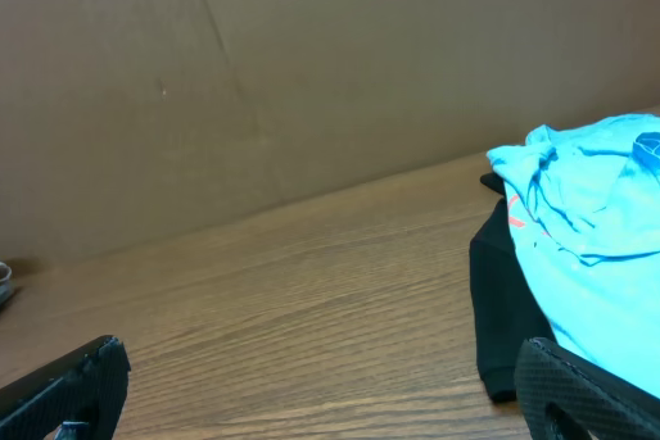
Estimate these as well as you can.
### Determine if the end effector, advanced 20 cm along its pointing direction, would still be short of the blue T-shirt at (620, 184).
Yes.

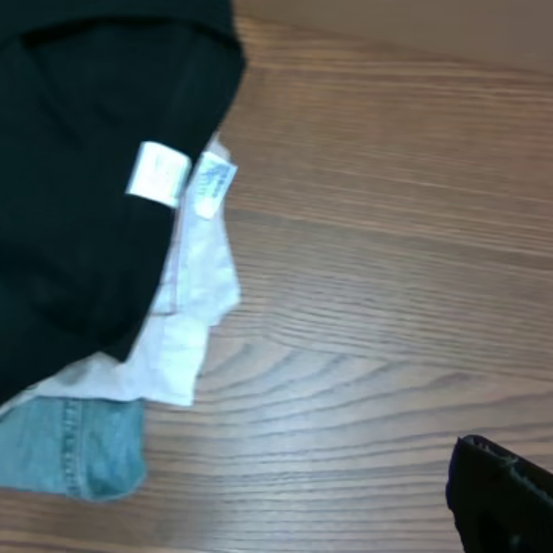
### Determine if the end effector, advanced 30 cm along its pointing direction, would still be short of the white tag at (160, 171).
No.

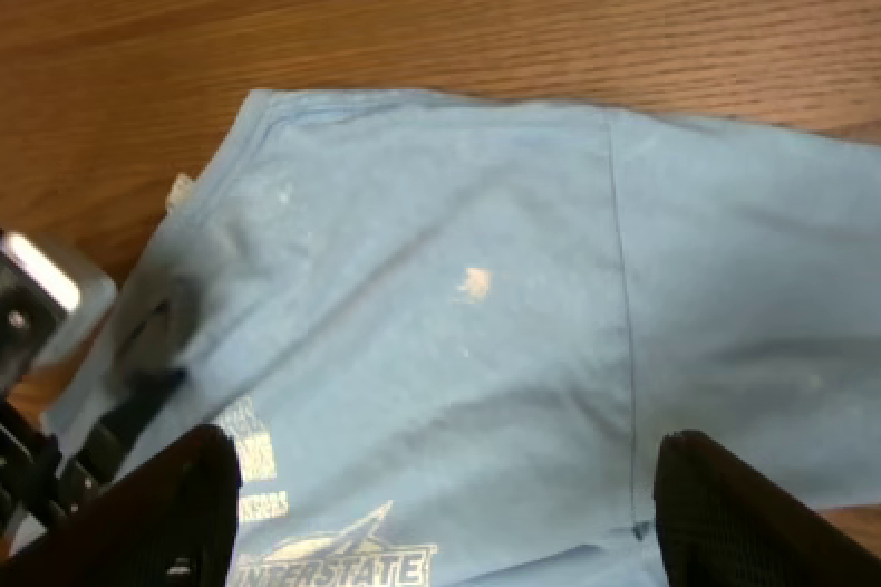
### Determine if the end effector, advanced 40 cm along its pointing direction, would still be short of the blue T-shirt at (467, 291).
No.

